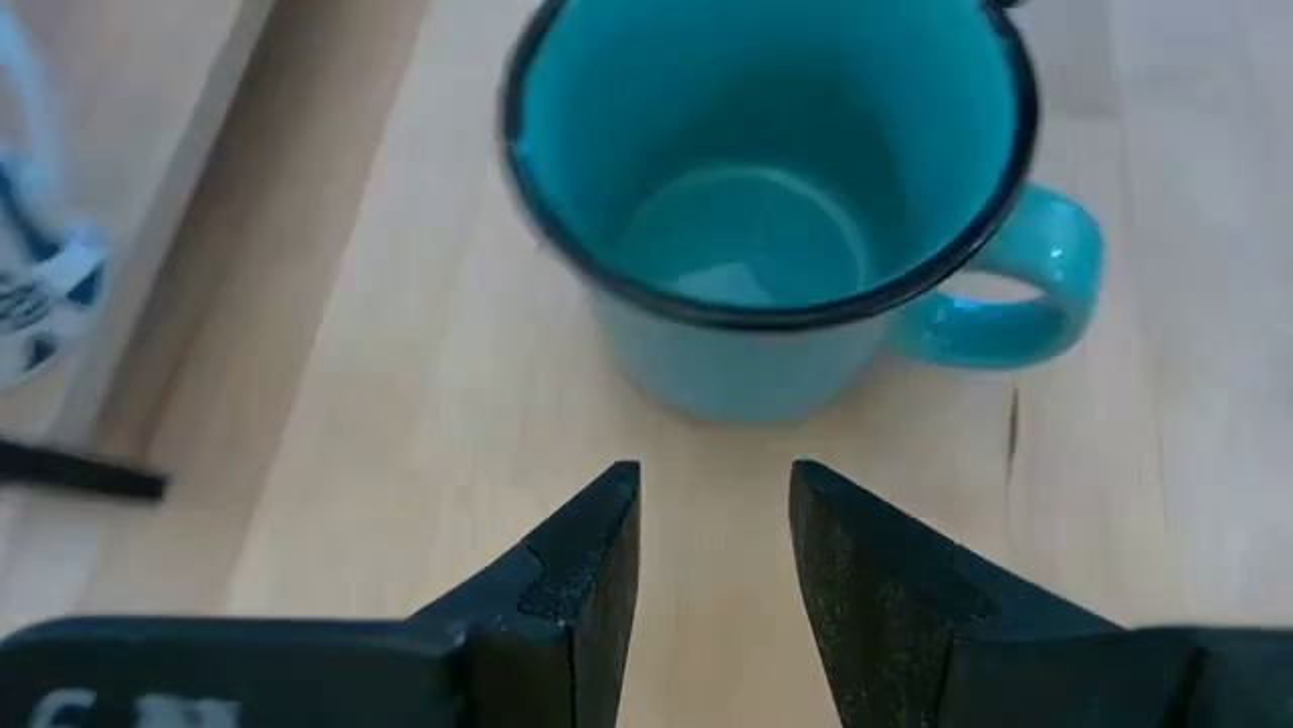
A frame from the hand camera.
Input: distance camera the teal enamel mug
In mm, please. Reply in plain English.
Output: The estimated depth of the teal enamel mug from the camera is 210 mm.
